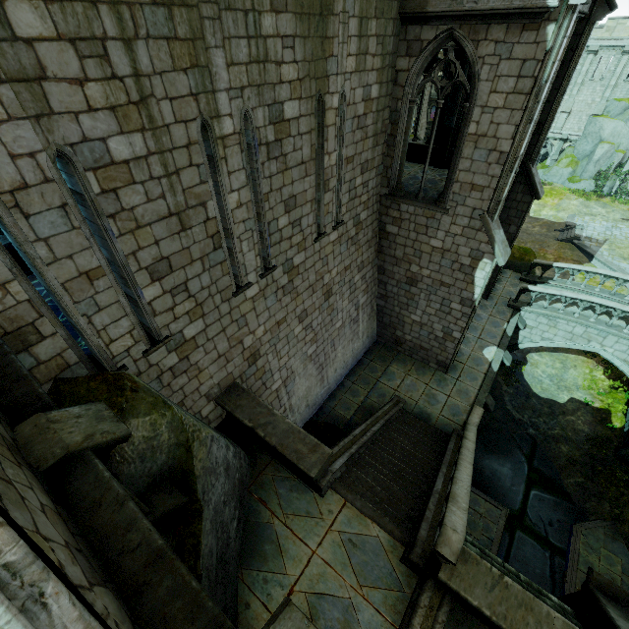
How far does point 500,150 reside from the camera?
873 centimetres

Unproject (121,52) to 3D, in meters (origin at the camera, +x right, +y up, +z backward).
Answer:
(-2.47, 3.35, -4.02)

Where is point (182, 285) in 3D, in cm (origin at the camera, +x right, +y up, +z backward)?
(-261, 57, -620)

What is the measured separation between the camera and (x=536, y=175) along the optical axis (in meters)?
14.1

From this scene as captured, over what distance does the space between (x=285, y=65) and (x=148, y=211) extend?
12.9 feet

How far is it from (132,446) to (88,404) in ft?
4.26

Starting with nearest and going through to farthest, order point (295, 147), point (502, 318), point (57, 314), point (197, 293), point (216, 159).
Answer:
point (216, 159) → point (197, 293) → point (295, 147) → point (57, 314) → point (502, 318)

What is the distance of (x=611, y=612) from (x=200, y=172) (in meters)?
10.9

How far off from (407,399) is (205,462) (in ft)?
33.3

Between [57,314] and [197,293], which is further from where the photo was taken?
[57,314]

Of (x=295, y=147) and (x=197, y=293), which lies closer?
(x=197, y=293)

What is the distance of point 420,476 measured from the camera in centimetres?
896

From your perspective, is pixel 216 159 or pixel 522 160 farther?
pixel 522 160

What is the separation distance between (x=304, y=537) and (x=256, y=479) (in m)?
1.64

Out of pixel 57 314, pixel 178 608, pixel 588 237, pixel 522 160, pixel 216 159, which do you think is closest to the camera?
pixel 178 608

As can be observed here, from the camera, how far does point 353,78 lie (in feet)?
25.7

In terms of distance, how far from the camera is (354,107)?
8320 millimetres

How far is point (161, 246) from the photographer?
5.52 m

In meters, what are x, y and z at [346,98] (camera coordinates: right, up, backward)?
(0.80, 5.42, -7.91)

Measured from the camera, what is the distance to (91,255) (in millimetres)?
4680

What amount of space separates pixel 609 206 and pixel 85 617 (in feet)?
174

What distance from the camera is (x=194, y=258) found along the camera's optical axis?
20.2ft

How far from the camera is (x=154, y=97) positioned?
4.52m
